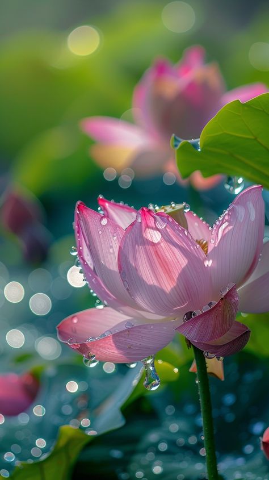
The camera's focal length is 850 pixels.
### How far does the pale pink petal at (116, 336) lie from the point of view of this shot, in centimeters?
51.7 cm

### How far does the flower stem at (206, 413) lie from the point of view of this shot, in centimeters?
52.4 cm

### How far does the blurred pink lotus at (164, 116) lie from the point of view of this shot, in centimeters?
90.5 cm

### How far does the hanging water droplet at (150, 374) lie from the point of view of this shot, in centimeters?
55.0 cm

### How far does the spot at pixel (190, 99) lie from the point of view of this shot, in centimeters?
88.6 cm

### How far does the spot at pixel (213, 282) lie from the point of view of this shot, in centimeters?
52.5 cm

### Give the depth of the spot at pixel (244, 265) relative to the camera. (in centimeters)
52.8 cm

